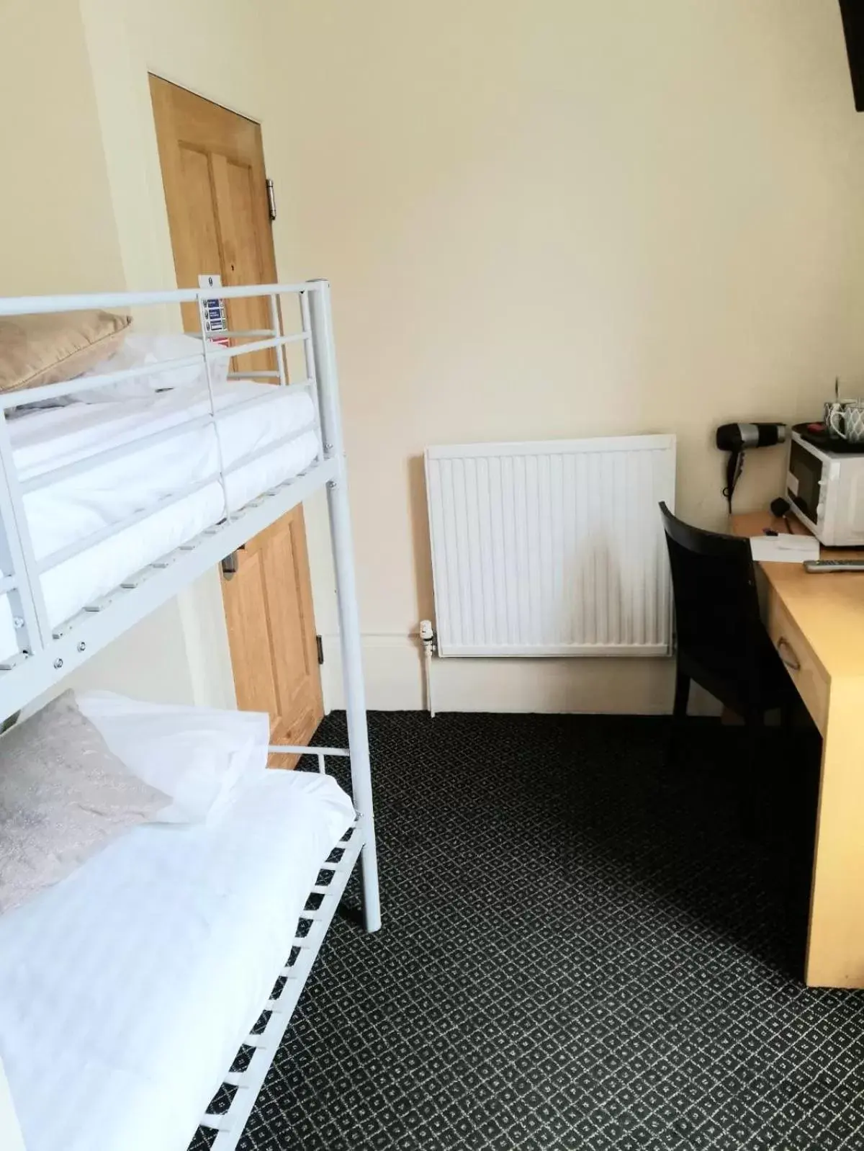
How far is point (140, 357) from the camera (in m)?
1.593
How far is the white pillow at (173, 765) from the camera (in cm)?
166.3
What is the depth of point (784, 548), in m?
2.408
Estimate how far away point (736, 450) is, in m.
2.750
